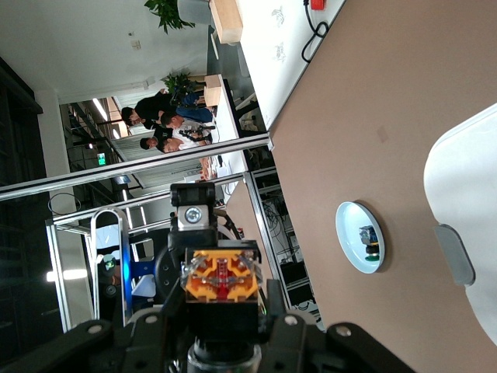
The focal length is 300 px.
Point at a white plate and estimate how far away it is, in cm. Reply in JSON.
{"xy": [352, 215], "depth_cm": 77.2}
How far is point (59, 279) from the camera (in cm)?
165.1
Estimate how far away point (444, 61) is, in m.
0.444
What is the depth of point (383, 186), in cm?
64.7
